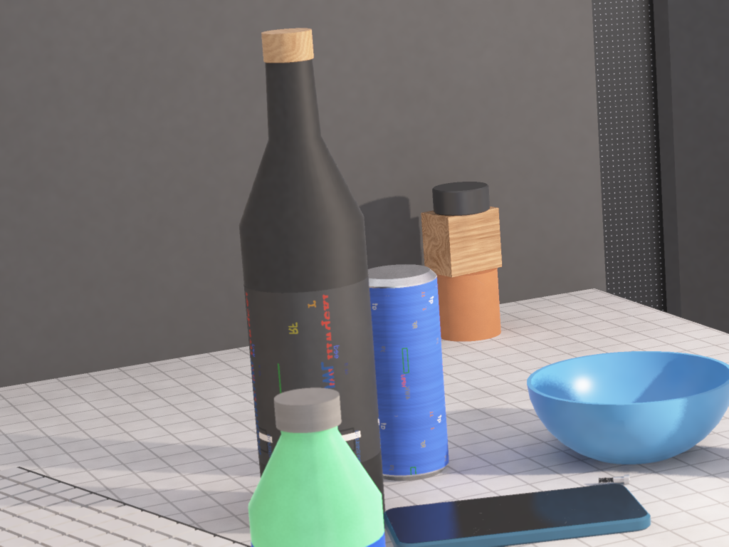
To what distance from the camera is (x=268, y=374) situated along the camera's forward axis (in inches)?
51.35

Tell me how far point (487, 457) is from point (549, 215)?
0.494m

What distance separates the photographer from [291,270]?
4.205 feet

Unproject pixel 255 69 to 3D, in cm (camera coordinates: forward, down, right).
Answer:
(177.2, -16.7, -8.9)

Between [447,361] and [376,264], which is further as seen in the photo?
[376,264]

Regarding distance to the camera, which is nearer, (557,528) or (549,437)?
(557,528)

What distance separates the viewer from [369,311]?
1.316 m

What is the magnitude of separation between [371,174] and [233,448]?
389 mm

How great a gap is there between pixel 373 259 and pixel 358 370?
539 mm

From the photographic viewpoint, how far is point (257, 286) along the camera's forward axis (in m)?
1.296

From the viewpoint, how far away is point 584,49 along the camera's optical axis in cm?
188.8

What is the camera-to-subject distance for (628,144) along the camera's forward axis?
160.39 inches

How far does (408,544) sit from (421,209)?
62.9cm

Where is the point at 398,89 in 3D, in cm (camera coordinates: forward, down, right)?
(182.5, -15.5, 2.8)

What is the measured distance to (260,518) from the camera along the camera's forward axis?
98.4 cm

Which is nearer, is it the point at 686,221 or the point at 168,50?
the point at 168,50

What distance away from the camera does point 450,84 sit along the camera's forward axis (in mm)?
1843
